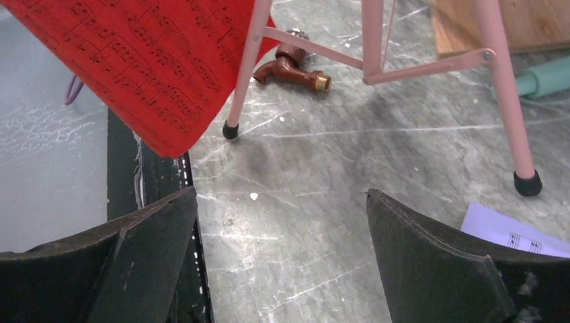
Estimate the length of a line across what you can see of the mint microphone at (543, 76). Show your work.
Physical size: about 3.2 cm
Endpoints: (540, 64), (549, 94)
Size in the image = sqrt((549 - 540)^2 + (94 - 64)^2) = 31 px
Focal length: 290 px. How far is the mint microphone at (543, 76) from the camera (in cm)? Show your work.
Distance = focal length * physical size / size in the image = 290 * 3.2 / 31 = 29.9 cm
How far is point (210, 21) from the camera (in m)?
0.26
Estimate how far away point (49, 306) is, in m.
0.06
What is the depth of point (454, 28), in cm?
35.9
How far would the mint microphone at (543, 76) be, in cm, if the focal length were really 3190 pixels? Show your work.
Distance = focal length * physical size / size in the image = 3190 * 3.2 / 31 = 329.3 cm
